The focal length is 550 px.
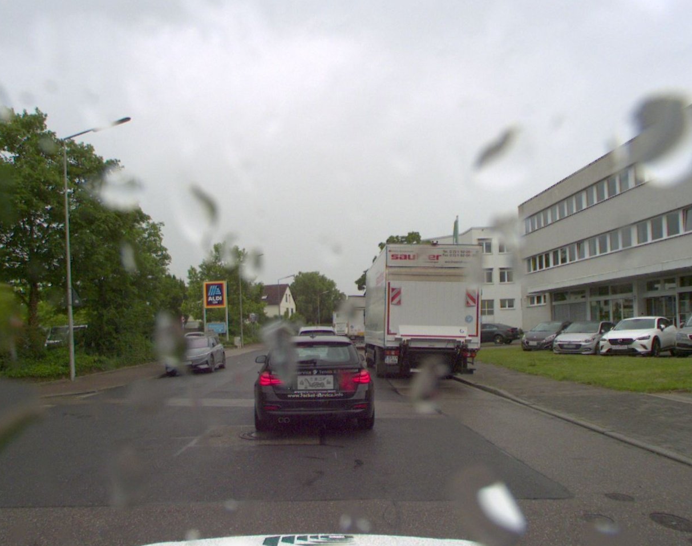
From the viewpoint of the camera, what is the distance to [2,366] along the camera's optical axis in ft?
55.1

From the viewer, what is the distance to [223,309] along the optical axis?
5731 cm

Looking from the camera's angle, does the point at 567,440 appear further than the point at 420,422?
No

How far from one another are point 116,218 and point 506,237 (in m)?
55.3

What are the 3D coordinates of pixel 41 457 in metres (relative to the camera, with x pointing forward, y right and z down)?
(6.49, -3.86, 2.30)

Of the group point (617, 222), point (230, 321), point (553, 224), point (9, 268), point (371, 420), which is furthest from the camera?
point (230, 321)

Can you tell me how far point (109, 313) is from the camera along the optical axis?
936 inches

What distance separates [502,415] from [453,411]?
878 millimetres

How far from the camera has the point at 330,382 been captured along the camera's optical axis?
7405 millimetres

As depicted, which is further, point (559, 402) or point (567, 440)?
point (559, 402)

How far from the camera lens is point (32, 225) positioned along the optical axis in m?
20.4

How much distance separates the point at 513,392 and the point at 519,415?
296 centimetres

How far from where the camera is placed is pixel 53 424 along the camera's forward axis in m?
8.93

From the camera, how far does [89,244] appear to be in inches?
776

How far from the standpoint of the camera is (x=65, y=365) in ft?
61.6

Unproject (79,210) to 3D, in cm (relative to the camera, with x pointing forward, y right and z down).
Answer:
(2039, -1014, -231)

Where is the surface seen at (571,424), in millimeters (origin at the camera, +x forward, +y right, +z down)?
(8890, 3512, 2397)

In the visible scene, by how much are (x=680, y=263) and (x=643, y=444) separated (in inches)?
1007

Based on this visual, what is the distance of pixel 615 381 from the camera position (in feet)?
42.6

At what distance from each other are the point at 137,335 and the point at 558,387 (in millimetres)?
19418

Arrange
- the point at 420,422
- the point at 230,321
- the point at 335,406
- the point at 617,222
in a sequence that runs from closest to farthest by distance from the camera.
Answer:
the point at 335,406, the point at 420,422, the point at 617,222, the point at 230,321

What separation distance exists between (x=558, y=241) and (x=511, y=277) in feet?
76.5

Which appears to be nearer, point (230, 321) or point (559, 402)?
point (559, 402)
